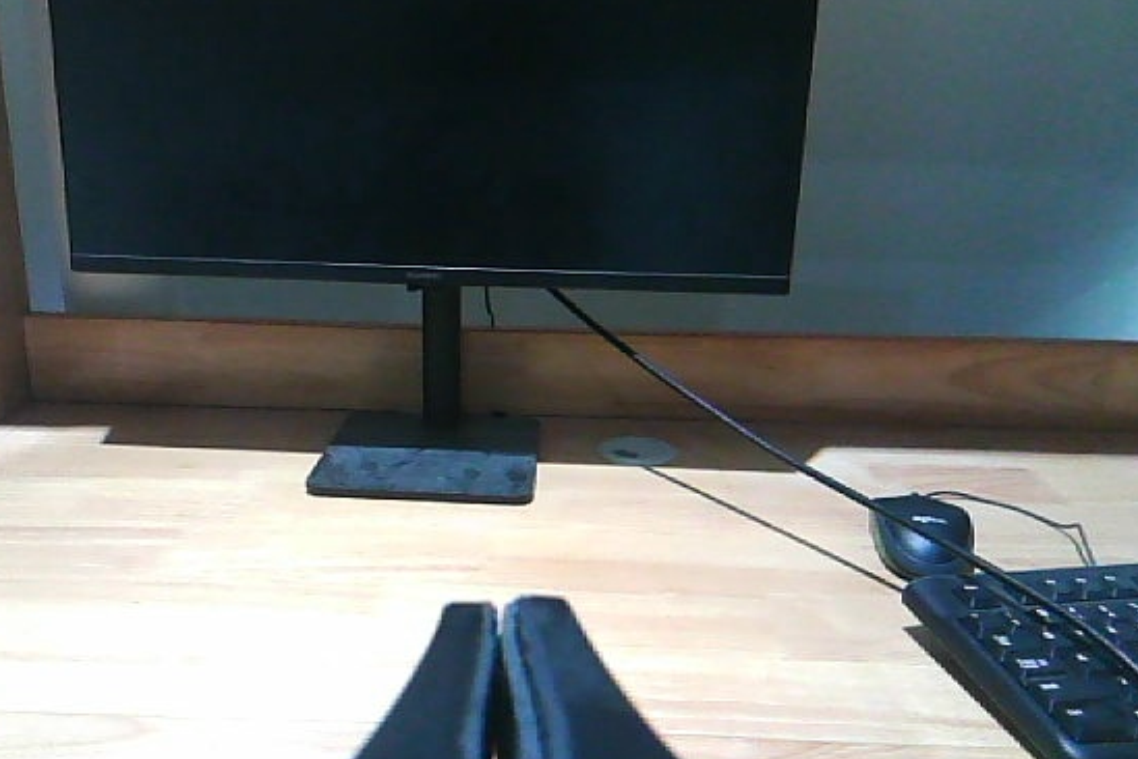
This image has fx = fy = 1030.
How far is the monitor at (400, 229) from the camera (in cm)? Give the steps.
Real size ~ 53.1 cm
Endpoints: (69, 229), (794, 229)
Size in the image = 794 - 69 = 725 px
Distance = focal length * real size / size in the image = 1030 * 53.1 / 725 = 75.4 cm
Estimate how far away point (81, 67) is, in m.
0.734
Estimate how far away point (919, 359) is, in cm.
92.8
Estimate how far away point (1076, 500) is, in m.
0.793
